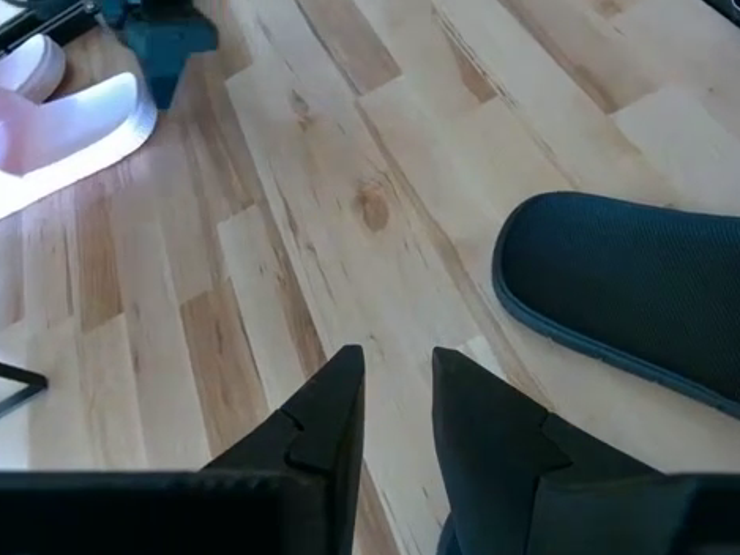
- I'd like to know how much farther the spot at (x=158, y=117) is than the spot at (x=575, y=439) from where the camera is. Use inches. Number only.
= 15.5
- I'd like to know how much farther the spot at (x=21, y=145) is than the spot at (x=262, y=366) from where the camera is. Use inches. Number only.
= 5.3
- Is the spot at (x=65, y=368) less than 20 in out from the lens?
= yes
